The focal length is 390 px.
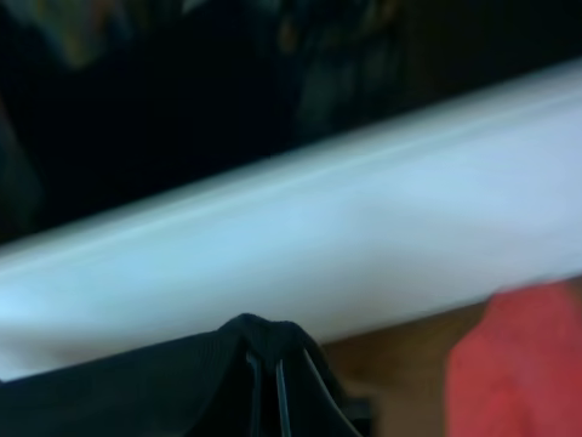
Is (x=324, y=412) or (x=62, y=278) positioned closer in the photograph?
(x=324, y=412)

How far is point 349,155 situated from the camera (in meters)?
0.552

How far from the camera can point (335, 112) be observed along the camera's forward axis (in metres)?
0.679

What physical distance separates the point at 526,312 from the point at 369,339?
0.278m

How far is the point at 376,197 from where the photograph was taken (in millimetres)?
587

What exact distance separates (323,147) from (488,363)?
1.470ft

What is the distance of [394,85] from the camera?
652 millimetres

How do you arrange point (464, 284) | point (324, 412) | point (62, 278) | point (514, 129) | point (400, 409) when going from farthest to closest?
point (464, 284)
point (400, 409)
point (62, 278)
point (514, 129)
point (324, 412)

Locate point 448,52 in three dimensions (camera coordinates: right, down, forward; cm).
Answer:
(24.6, -26.0, 63.0)

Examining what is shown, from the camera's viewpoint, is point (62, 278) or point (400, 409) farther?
point (400, 409)

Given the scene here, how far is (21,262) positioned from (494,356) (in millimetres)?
782

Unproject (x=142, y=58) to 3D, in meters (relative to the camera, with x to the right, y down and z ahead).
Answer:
(-0.235, -0.252, 0.604)

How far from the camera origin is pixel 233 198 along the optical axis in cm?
56.5

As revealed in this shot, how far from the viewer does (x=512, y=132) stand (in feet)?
1.819

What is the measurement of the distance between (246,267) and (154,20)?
0.406m

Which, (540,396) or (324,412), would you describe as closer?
(324,412)

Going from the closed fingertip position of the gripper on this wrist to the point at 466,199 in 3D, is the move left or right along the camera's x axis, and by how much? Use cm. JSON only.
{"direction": "right", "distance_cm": 26.9}

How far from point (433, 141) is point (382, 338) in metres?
0.401

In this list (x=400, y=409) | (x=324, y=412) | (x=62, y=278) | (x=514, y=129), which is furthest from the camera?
(x=400, y=409)

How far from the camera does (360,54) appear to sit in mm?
636

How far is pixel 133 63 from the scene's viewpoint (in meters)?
0.607

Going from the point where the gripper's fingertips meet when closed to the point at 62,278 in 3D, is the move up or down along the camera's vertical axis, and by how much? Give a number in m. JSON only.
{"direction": "down", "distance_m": 0.061}

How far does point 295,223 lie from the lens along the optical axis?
59.6cm

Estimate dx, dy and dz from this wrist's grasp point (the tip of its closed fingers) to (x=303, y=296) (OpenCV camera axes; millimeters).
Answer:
(27, 101, 589)

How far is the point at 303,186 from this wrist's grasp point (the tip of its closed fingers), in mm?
477

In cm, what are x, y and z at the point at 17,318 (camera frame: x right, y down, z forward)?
(-46.5, 17.0, 63.7)

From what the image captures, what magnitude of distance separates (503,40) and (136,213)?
62.8 centimetres
